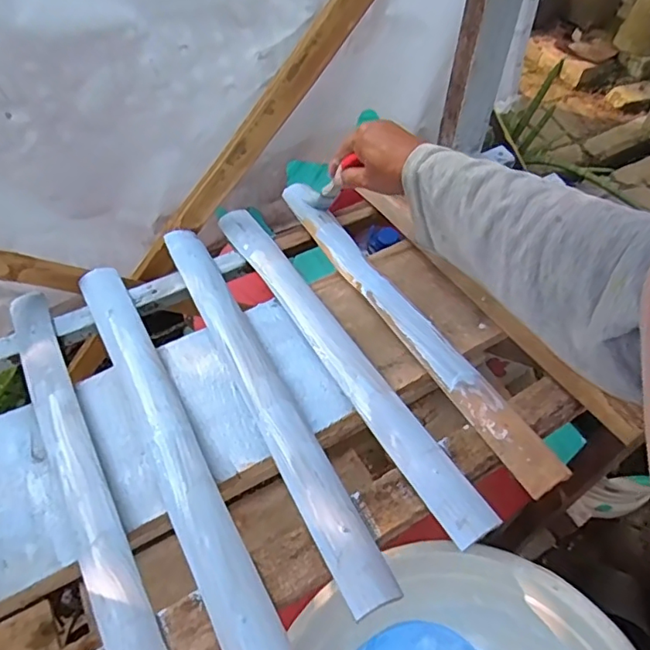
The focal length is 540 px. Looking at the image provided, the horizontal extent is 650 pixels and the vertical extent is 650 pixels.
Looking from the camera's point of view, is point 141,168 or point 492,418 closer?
point 492,418

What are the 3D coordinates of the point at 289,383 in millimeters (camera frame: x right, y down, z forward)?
(-36, 58, 534)

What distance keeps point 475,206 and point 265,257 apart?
0.287 m

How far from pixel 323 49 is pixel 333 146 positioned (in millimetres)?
641

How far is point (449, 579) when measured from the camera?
504 millimetres

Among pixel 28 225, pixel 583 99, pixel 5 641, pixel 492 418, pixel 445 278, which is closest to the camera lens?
pixel 492 418

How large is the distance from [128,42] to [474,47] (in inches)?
24.42

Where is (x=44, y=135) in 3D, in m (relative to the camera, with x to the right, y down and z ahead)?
(-0.493, -0.332, 0.941)

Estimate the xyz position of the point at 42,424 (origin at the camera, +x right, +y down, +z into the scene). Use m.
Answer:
(-0.265, 0.093, 0.503)

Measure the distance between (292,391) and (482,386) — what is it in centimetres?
18.0

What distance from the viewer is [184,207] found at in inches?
25.89

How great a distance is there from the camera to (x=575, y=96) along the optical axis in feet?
7.585

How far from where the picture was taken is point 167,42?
941 millimetres

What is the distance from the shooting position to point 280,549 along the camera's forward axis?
0.423 m

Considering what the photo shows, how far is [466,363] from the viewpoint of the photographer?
0.511 meters

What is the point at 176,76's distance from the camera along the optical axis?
982mm

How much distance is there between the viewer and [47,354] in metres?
0.554

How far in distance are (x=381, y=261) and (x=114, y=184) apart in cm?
65.3

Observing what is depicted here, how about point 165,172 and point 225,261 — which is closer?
point 225,261

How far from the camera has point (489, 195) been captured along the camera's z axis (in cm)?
42.1

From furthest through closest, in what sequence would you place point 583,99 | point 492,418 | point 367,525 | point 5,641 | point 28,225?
point 583,99 > point 28,225 > point 5,641 > point 492,418 > point 367,525

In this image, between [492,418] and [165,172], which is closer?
[492,418]

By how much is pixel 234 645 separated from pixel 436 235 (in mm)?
369
